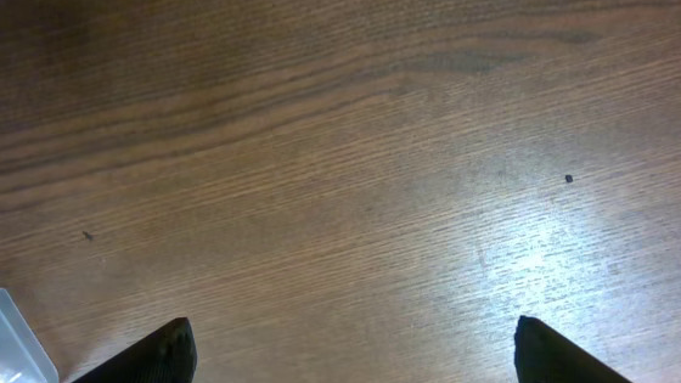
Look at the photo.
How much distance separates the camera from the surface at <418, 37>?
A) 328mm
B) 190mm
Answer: B) 190mm
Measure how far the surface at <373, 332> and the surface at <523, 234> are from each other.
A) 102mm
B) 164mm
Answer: A) 102mm
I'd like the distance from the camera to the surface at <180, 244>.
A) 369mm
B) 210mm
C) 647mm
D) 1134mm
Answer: B) 210mm
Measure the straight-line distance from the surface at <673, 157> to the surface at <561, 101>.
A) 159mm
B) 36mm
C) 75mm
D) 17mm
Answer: C) 75mm
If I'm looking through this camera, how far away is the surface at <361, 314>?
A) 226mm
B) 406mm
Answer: A) 226mm
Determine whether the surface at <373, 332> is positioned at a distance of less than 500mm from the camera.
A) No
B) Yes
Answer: B) Yes
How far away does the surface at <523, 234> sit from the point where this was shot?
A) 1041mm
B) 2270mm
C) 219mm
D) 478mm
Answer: C) 219mm
